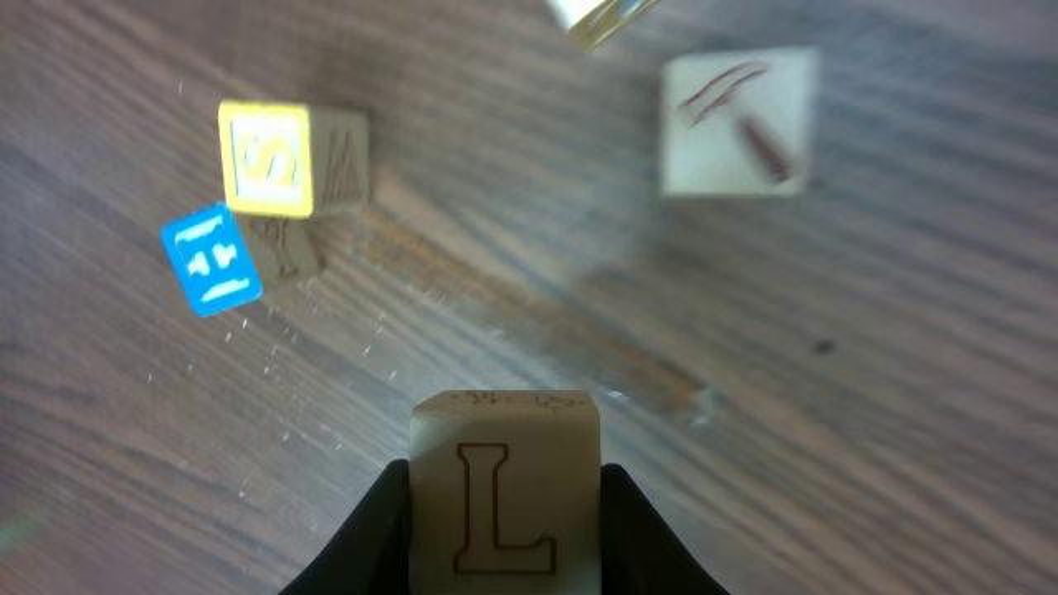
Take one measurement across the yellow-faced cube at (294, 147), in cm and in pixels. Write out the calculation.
Actual size ≈ 3.1 cm
Edges: (294, 104), (294, 217)
Apparent size = 217 - 104 = 113 px
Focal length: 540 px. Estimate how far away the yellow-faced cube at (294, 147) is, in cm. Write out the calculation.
Depth = focal length * actual size / apparent size = 540 * 3.1 / 113 = 14.8 cm
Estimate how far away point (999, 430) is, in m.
0.144
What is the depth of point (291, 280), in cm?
17.6
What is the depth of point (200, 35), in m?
0.183
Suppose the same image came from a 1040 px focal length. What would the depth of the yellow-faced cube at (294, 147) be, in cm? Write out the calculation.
Depth = focal length * actual size / apparent size = 1040 * 3.1 / 113 = 28.5 cm
